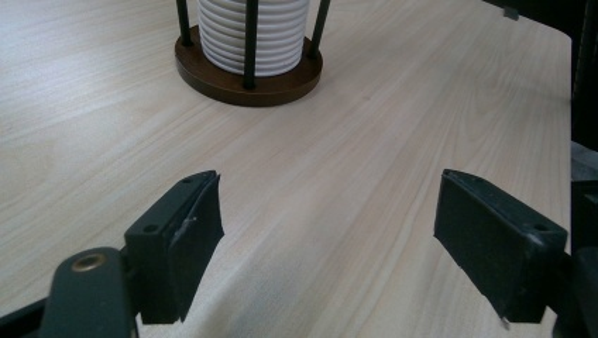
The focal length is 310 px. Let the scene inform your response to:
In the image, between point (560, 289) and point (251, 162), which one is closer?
point (560, 289)

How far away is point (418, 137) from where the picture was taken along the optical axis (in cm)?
21.4

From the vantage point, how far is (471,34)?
369mm

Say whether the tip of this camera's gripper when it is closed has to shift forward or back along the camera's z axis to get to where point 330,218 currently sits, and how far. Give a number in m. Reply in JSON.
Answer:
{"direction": "forward", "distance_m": 0.043}

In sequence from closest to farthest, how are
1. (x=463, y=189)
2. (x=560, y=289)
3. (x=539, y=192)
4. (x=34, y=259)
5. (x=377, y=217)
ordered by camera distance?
(x=560, y=289), (x=463, y=189), (x=34, y=259), (x=377, y=217), (x=539, y=192)

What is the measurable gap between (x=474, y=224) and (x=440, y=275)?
0.08 metres

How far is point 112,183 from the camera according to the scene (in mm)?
146

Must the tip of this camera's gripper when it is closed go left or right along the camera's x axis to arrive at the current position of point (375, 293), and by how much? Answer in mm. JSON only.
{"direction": "right", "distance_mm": 24}

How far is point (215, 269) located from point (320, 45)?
0.723 ft

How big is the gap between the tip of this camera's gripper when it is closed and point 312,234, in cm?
4.3

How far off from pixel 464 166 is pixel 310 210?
11.6cm

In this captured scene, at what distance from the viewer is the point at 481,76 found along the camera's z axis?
0.30 meters

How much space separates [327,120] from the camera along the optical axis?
8.18 inches

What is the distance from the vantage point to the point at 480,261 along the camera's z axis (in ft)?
0.25

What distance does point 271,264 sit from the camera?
0.14 meters

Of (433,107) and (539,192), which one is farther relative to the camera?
(433,107)

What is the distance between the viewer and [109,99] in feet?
0.60

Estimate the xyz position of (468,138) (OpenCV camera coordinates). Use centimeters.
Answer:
(12.5, -2.3, 22.5)

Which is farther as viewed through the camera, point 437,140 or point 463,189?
point 437,140

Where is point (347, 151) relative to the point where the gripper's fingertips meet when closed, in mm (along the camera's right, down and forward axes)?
(21, -19, 78)

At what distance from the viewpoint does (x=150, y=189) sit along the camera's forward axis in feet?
0.49

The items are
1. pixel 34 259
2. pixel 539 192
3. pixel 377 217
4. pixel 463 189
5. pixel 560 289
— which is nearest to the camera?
pixel 560 289

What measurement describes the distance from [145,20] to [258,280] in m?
0.23

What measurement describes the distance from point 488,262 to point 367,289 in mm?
71

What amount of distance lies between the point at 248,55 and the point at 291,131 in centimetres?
5.2

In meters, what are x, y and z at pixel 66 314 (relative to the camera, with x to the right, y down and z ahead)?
(-0.037, 0.023, 0.049)

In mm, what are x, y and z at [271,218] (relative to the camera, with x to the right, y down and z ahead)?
(-14, 24, 150)
